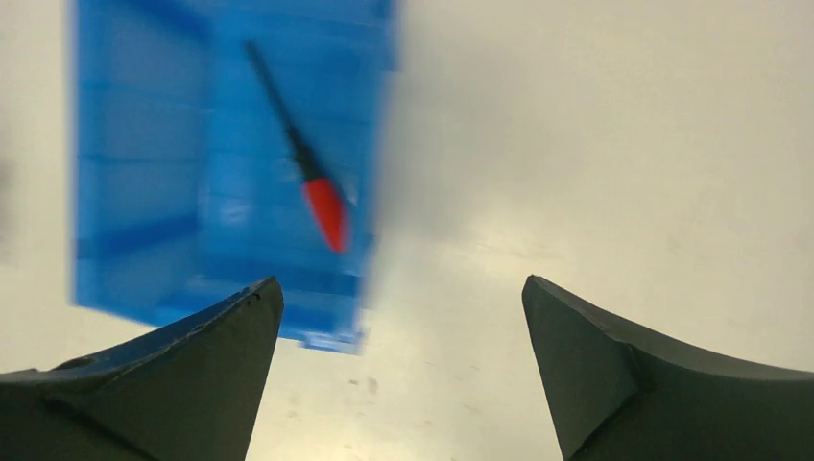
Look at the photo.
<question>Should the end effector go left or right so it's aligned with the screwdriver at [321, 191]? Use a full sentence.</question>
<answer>To bring the tool in line with the screwdriver at [321, 191], nudge it left.</answer>
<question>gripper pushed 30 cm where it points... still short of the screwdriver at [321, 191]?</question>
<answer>no</answer>
